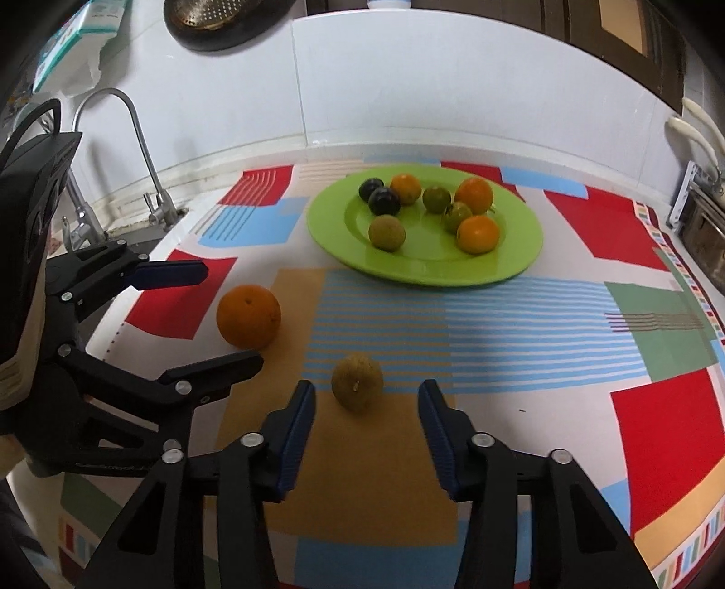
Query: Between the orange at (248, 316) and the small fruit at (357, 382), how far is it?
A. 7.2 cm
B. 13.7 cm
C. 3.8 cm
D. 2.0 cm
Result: A
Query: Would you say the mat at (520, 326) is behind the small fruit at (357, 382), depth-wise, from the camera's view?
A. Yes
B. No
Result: A
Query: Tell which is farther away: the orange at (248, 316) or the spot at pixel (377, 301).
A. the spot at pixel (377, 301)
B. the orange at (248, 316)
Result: A
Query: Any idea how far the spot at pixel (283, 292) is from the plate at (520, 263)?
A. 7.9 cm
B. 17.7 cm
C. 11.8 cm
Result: B
